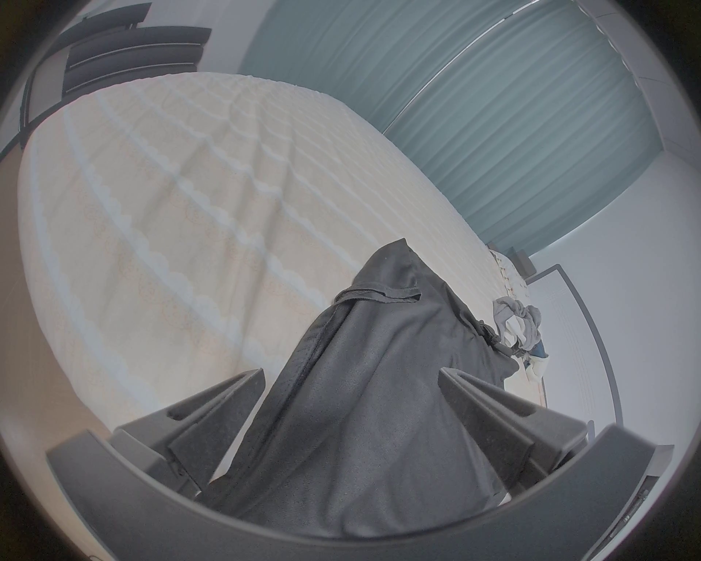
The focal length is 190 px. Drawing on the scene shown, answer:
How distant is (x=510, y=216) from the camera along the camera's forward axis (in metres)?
1.272

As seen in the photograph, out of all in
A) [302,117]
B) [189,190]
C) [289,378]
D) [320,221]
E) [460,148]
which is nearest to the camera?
[289,378]

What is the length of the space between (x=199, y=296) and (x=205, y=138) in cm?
23.1

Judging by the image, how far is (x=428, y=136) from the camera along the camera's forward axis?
3.771ft

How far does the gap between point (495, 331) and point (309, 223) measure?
0.626 meters

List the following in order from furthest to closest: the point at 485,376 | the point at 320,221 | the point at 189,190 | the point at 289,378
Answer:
the point at 485,376
the point at 320,221
the point at 189,190
the point at 289,378

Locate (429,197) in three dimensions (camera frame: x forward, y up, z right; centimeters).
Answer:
(74.9, 36.1, 34.6)

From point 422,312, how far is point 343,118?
83.1cm

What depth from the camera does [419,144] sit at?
3.991ft

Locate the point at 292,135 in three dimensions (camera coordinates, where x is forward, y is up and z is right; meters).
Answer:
(0.315, 0.291, -0.116)

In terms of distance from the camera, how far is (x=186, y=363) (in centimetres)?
9.8

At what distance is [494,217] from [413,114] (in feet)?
3.476

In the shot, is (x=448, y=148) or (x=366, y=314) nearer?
(x=366, y=314)

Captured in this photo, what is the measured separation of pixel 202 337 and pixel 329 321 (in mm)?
104

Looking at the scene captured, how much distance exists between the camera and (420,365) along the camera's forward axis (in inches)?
8.64

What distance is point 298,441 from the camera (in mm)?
106

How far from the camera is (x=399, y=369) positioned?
19.7cm

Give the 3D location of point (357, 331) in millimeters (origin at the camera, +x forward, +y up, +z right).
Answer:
(178, -49, 8)

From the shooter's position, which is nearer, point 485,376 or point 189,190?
point 189,190

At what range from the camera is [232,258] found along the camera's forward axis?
0.152 meters

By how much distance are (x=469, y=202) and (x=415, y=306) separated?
61.61 inches

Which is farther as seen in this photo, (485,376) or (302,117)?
(302,117)

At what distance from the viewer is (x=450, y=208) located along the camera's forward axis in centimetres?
98.9
